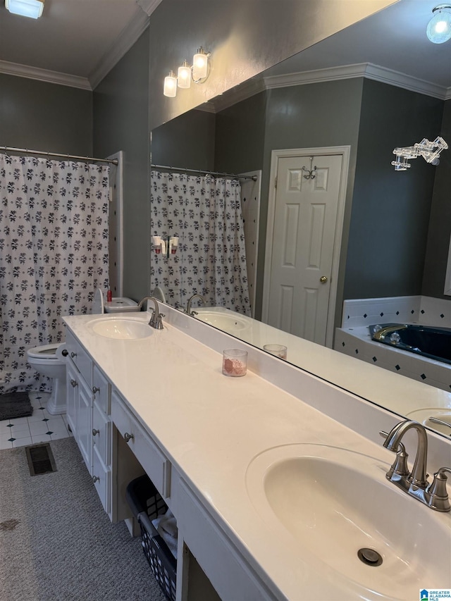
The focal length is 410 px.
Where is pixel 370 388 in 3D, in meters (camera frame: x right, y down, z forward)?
(0.42, 0.26, 1.19)

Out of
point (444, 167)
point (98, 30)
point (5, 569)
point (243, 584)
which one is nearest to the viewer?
point (243, 584)

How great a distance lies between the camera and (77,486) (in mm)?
2154

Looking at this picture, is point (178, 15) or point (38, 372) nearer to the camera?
point (178, 15)

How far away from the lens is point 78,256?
329cm

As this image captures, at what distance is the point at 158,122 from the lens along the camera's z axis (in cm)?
244

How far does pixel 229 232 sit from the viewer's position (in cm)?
186

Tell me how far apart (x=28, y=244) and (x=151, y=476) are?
2527mm

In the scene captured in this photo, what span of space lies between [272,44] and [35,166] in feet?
7.29

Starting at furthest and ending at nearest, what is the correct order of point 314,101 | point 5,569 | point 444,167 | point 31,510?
point 31,510, point 5,569, point 314,101, point 444,167

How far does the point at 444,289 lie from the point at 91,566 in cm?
167

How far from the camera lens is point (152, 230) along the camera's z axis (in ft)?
8.40

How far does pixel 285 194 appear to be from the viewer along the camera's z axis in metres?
1.46

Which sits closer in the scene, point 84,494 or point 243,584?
point 243,584

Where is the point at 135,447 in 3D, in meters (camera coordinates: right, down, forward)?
(-0.29, 0.47, 1.31)

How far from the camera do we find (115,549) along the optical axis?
1741mm

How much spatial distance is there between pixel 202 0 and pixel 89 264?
2043 millimetres

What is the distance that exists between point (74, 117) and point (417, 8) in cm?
355

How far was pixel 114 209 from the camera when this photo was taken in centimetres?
340

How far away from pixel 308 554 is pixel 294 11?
1.59 meters

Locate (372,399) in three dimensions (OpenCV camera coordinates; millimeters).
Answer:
(418, 281, 1162)

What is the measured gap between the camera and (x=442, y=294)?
1040 millimetres
